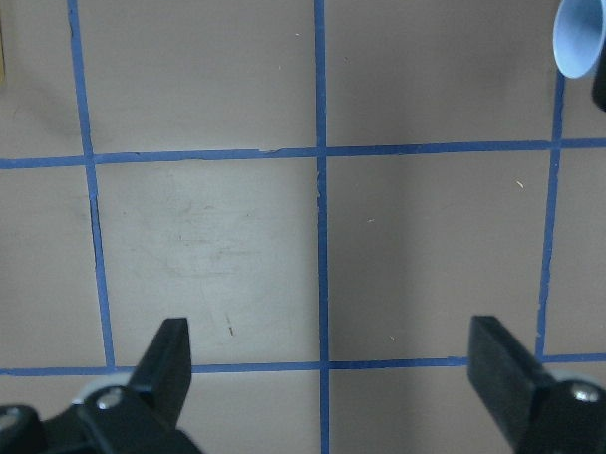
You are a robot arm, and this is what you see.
Tell me the sideways distance I'd have to cover to line up with the cup. Tell me briefly. Should be 21.4 cm to the right.
Is the cup higher or lower than the gripper's aim point in the wrist camera, and by what distance? Tell me briefly. Approximately 14.8 cm up.
What forward distance along the gripper's axis separates the fingertips from the cup? Tell me briefly. About 25.7 cm.
